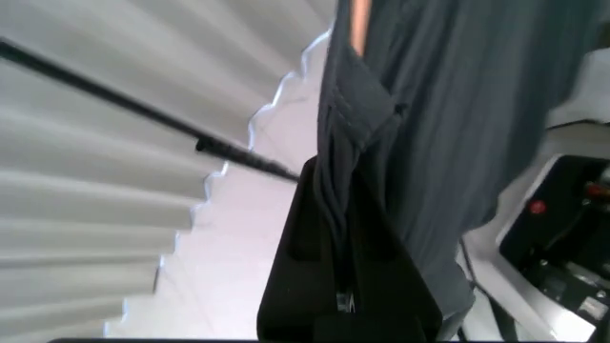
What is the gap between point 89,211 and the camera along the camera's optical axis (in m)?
1.193

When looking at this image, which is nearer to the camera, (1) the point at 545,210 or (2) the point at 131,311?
(1) the point at 545,210

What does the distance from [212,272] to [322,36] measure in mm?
1210

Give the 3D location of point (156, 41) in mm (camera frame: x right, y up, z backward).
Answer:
(-481, 435, -1016)

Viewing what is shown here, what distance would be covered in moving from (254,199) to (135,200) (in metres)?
0.507

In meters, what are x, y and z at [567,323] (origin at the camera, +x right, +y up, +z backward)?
(0.543, -0.308, -0.631)

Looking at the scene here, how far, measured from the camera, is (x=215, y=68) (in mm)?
1215

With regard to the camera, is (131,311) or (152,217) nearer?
(152,217)

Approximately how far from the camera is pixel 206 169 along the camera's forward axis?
1514 mm

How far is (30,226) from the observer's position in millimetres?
1071

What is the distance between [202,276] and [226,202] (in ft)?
1.219

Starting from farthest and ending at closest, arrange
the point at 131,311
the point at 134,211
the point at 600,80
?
1. the point at 131,311
2. the point at 134,211
3. the point at 600,80

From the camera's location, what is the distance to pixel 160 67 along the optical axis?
1.091 meters

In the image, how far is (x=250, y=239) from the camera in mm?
1395

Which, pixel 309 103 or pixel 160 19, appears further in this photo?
pixel 309 103

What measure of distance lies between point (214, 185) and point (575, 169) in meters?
1.380

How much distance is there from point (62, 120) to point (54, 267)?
2.128 feet

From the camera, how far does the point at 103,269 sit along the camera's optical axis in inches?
55.14

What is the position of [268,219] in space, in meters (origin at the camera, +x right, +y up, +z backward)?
(-0.151, -0.205, -1.371)

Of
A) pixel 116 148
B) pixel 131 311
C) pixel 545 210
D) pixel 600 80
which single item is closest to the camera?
pixel 545 210

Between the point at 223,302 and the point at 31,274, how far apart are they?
74.4cm

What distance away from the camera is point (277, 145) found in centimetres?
143.7

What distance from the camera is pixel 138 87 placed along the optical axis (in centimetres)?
106.7
